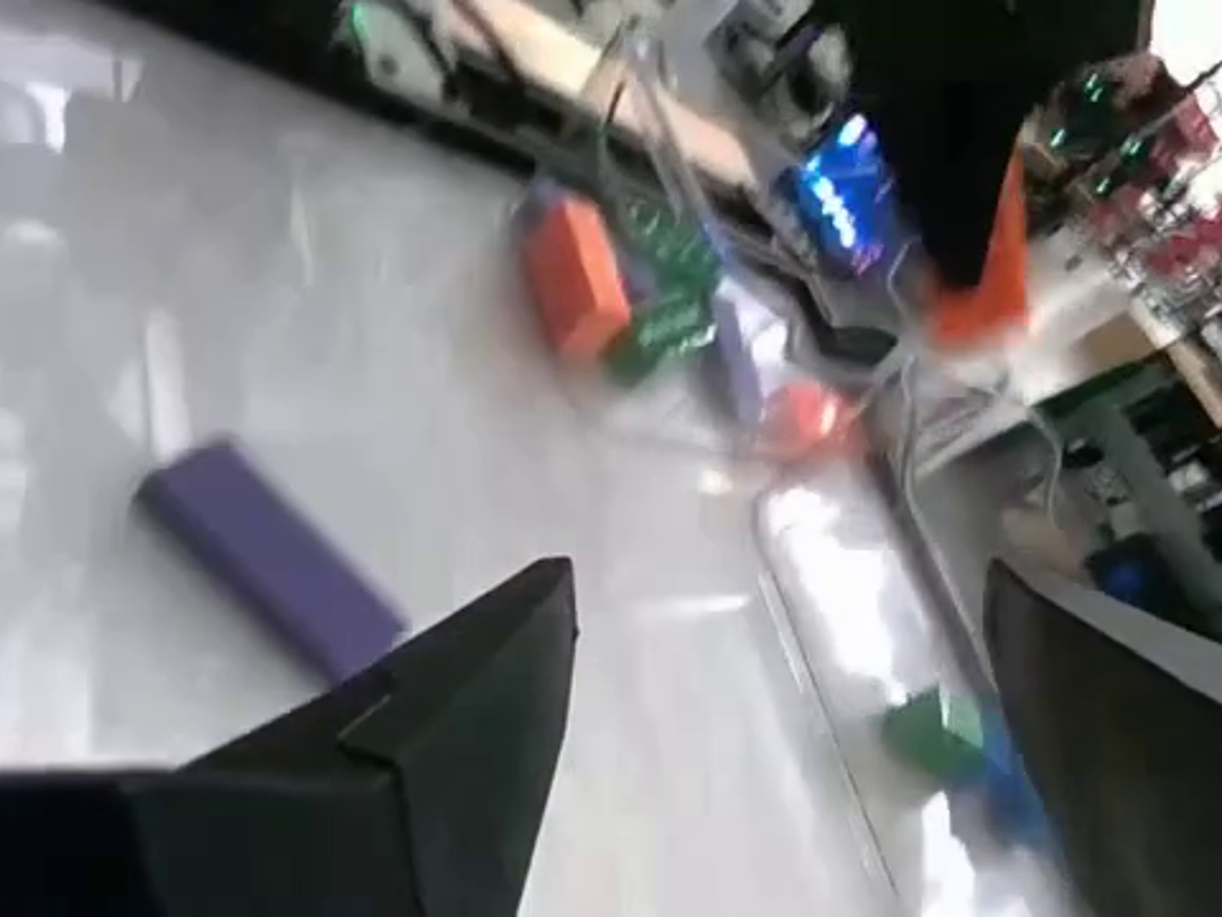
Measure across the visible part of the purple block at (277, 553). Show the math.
Physical size ~ 2.7 cm
Edges: (237, 594), (309, 523)
Size in the image = sqrt((309 - 237)**2 + (594 - 523)**2) = 101 px
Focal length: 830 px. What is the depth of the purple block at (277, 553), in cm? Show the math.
Depth = focal length * physical size / size in the image = 830 * 2.7 / 101 = 22.2 cm
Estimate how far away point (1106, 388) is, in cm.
300.3
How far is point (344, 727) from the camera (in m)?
0.063
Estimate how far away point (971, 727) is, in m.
0.385
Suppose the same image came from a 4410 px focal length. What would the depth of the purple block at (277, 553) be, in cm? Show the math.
Depth = focal length * physical size / size in the image = 4410 * 2.7 / 101 = 117.9 cm
